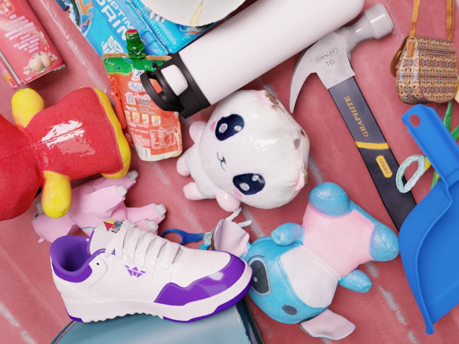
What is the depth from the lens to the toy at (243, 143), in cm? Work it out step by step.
Edges: (176, 161), (308, 161)
True size parallel to the image plane ≈ 15.2 cm
Size in pixels = 308 - 176 = 132 px
Focal length ≈ 510 px
Distance from the camera = focal length × true size / size in pixels = 510 × 15.2 / 132 = 58.7 cm
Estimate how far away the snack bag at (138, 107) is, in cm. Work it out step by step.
Edges: (128, 30), (160, 159)
True size parallel to the image plane ≈ 15.1 cm
Size in pixels = √((160 - 128)² + (159 - 30)²) = 133 px
Distance from the camera = focal length × true size / size in pixels = 510 × 15.1 / 133 = 57.9 cm
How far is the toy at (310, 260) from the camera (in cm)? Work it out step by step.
Edges: (366, 211), (274, 319)
True size parallel to the image plane ≈ 17.5 cm
Size in pixels = √((366 - 274)² + (319 - 211)²) = 142 px
Distance from the camera = focal length × true size / size in pixels = 510 × 17.5 / 142 = 62.9 cm
